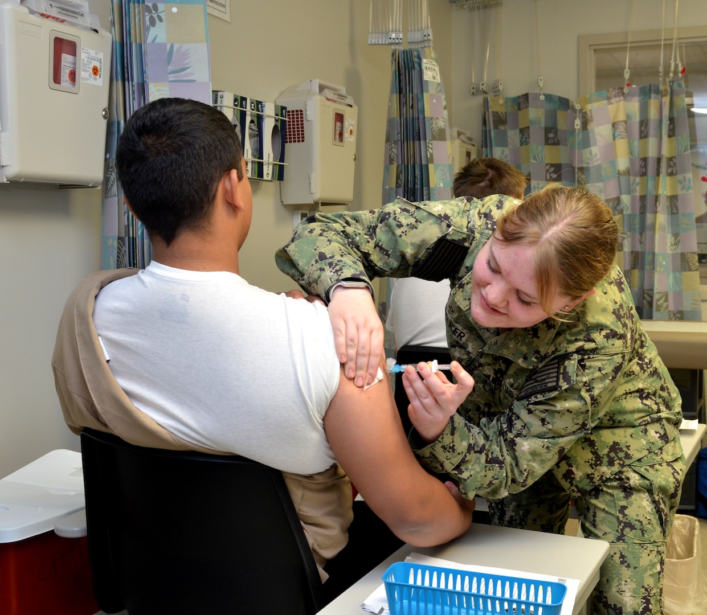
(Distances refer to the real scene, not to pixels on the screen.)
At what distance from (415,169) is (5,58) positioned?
1.96m

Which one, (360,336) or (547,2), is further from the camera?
(547,2)

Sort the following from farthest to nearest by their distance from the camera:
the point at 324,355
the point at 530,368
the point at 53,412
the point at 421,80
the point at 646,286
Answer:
the point at 646,286 > the point at 421,80 > the point at 53,412 > the point at 530,368 > the point at 324,355

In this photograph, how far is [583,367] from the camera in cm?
115

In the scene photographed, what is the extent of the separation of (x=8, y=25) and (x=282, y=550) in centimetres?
125

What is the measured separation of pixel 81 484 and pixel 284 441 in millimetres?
686

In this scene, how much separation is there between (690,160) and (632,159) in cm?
33

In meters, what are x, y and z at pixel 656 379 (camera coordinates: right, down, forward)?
(0.59, 0.14, 1.35)

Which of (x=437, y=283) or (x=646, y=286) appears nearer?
(x=437, y=283)

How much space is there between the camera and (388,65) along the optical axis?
3816 millimetres

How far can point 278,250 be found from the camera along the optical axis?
1417 mm

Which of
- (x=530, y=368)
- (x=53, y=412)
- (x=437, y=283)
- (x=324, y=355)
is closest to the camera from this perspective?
(x=324, y=355)

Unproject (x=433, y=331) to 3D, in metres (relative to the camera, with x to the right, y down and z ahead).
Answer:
(0.26, 0.08, 2.22)

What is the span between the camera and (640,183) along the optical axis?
12.8 ft

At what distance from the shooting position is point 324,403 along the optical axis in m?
1.02

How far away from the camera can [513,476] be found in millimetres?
1157

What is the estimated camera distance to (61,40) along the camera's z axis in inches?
62.9

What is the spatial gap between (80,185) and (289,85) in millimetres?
1383

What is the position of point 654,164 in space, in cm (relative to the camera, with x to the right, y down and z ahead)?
(168, -80, 386)

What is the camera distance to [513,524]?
1.55 meters

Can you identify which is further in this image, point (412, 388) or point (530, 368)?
point (530, 368)

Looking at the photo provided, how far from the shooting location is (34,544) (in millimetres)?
1296

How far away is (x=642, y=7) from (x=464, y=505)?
12.8ft
